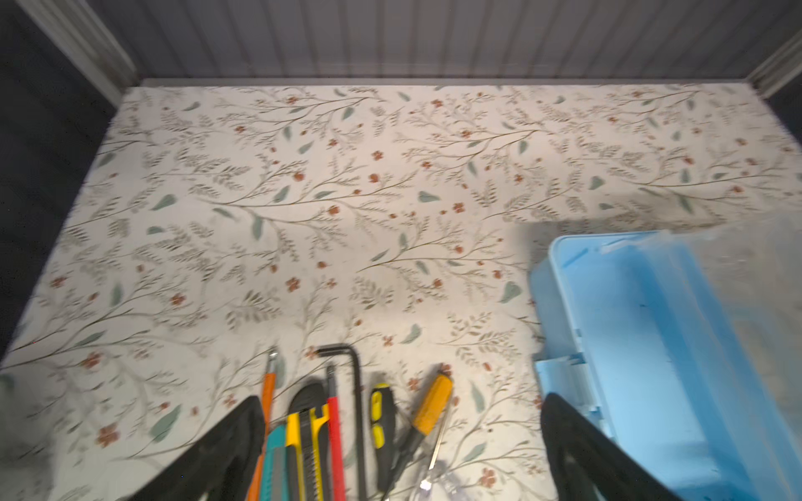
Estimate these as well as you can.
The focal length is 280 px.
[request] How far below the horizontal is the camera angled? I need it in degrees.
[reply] 65
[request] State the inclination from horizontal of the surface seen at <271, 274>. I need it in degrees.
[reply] 0
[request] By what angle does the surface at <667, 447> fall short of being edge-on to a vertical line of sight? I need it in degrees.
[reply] 88
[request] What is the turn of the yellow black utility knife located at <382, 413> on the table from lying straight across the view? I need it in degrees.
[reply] 89
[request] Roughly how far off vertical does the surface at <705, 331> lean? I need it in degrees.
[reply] 3
